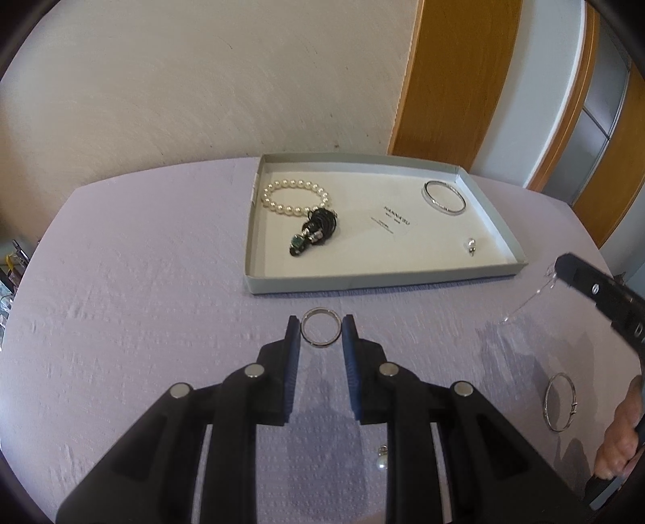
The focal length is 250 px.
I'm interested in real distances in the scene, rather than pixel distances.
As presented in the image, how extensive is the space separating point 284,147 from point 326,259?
0.22 metres

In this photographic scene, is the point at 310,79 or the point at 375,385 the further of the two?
the point at 310,79

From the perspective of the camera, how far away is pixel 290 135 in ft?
1.08

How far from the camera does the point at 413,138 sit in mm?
322

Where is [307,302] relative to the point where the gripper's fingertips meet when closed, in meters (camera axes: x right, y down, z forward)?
(-0.011, -0.004, 0.068)

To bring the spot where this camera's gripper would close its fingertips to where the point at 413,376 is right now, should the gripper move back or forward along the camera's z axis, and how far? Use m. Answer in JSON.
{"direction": "back", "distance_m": 0.057}

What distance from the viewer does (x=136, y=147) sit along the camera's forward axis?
0.958 ft

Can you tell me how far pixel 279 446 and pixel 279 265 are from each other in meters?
0.15

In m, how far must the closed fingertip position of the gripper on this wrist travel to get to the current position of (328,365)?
0.05

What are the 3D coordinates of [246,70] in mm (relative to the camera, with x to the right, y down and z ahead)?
(-97, -253, 239)

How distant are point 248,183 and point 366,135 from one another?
0.624 ft

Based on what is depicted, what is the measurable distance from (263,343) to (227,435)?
127 millimetres

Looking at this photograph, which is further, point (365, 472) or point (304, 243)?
point (304, 243)

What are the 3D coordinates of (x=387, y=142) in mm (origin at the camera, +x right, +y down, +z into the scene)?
(103, -190, 344)

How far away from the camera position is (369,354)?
8.8 centimetres

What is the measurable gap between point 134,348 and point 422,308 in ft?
0.83

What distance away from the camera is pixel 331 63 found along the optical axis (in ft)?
0.79

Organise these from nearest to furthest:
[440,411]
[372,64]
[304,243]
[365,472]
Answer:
[440,411] < [365,472] < [304,243] < [372,64]

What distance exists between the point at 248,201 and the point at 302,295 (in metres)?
0.14

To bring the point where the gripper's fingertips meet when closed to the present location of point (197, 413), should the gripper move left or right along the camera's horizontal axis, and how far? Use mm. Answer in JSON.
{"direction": "left", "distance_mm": 41}

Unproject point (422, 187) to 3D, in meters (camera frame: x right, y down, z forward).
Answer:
(0.140, -0.106, 0.311)

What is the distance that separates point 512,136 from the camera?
309 mm

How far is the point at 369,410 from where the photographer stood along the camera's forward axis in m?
0.07

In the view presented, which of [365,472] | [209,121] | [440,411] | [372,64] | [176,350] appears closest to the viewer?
[440,411]

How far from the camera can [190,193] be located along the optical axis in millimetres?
273

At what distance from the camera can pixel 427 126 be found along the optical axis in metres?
0.30

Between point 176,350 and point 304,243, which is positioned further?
point 304,243
